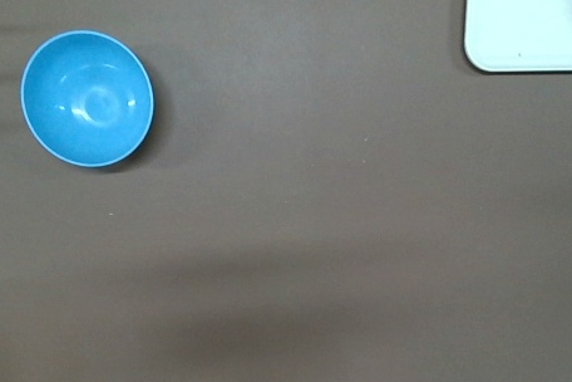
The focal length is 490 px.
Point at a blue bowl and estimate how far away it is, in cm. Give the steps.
Position in the image: (87, 92)
Endpoints: (87, 30), (87, 166)
Size in pixels = 166 - 30 = 136 px
True size: about 13.6 cm
Distance = focal length * true size / size in pixels = 490 * 13.6 / 136 = 49.0 cm
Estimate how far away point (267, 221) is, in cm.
57.6
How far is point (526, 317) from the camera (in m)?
0.61
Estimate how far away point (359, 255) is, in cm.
58.8
